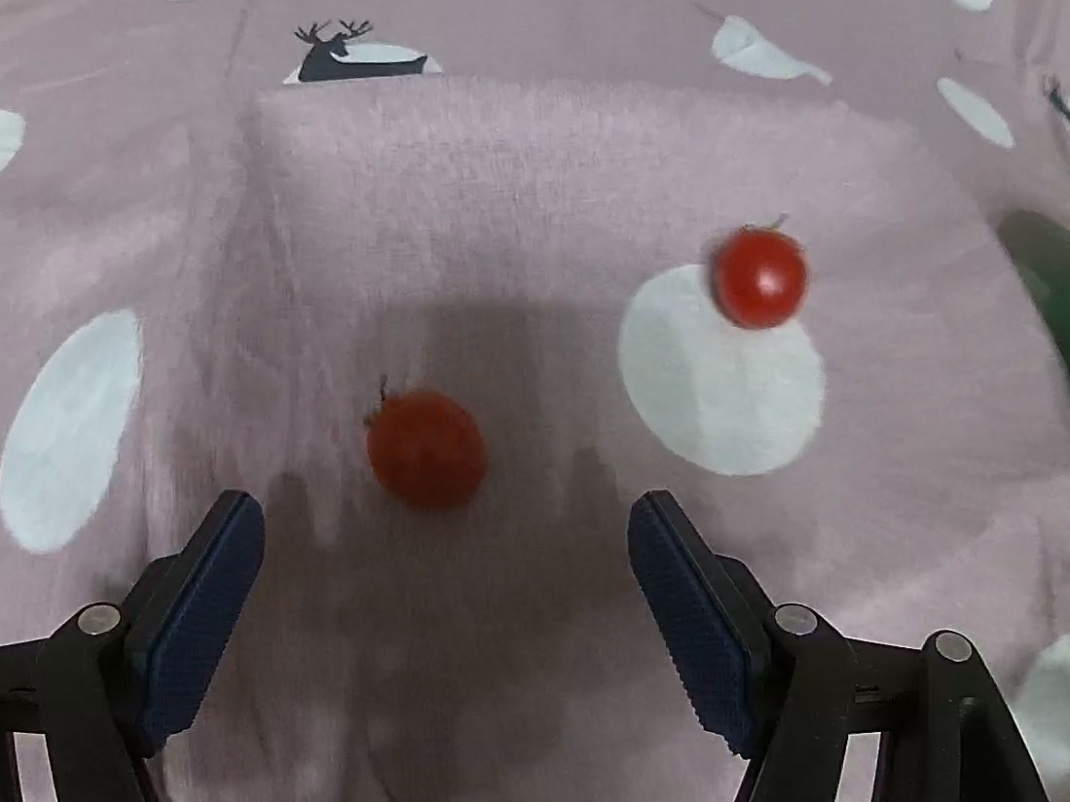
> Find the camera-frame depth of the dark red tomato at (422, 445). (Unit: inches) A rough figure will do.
5
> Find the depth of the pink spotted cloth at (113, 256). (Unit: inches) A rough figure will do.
7
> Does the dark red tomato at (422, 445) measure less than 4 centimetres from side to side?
Yes
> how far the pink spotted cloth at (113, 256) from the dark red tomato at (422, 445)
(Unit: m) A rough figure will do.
0.12
